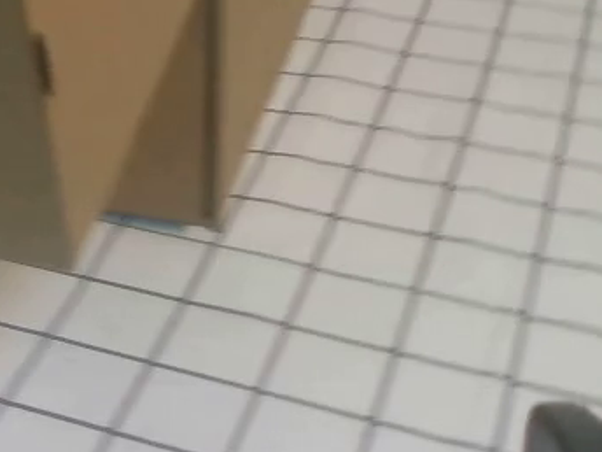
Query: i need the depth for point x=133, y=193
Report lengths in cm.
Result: approximately 50.0 cm
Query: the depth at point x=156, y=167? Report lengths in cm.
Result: approximately 48.4 cm
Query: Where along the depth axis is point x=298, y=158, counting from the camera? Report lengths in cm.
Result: approximately 56.1 cm
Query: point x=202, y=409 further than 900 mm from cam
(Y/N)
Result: N
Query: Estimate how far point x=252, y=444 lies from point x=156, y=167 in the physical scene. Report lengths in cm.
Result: approximately 14.2 cm
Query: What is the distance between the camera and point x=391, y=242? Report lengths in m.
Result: approximately 0.511 m
